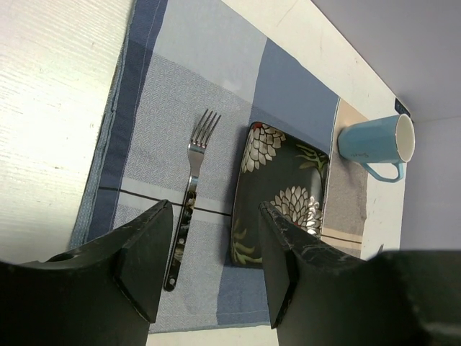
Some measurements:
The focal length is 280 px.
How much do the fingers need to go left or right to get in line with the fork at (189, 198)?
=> 3.8 cm to the left
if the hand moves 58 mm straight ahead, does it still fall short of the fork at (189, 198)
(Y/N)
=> Y
